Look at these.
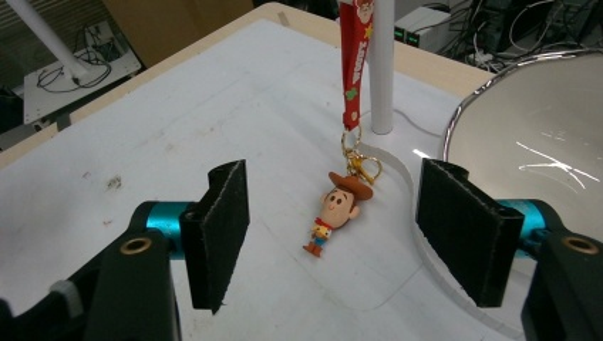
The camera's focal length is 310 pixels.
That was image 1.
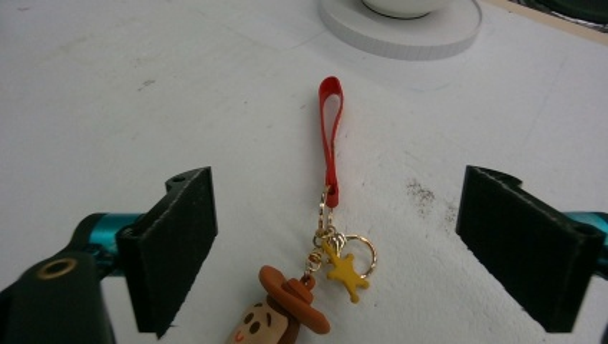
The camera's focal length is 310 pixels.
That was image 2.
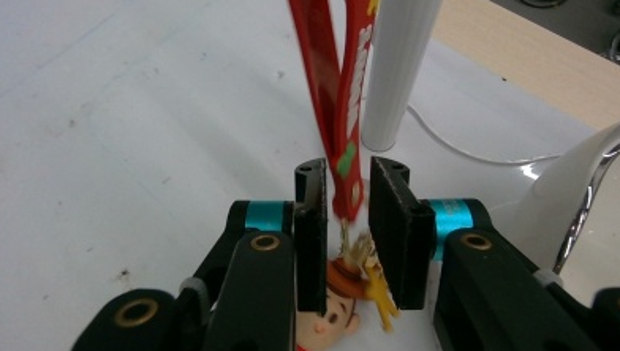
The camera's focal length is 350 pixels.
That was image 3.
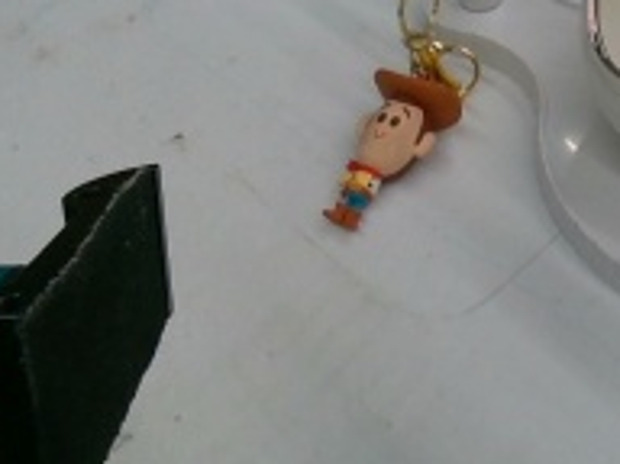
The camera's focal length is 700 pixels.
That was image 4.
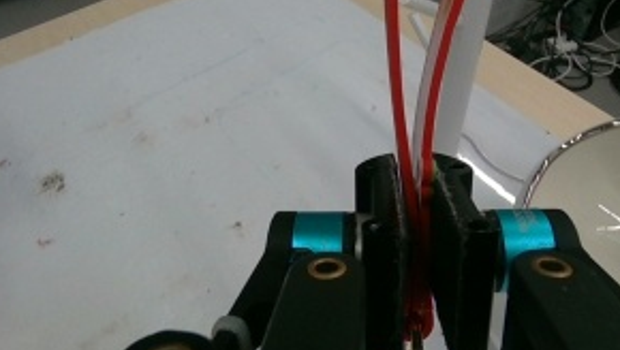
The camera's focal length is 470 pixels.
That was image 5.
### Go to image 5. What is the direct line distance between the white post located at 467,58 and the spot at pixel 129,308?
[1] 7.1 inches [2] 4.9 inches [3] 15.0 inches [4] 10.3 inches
4

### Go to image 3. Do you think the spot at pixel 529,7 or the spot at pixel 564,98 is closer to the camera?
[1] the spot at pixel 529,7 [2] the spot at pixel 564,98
2

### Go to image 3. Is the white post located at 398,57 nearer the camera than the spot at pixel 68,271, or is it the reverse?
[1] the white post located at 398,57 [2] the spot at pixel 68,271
1

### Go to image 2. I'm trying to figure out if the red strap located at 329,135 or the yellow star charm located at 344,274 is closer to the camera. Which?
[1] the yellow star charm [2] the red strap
1

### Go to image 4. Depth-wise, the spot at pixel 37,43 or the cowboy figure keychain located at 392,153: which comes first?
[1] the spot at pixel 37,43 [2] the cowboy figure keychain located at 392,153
2

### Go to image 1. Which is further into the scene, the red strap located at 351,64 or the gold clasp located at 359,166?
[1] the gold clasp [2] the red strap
1

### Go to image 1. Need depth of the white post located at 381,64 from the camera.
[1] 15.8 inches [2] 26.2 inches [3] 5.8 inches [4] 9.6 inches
4

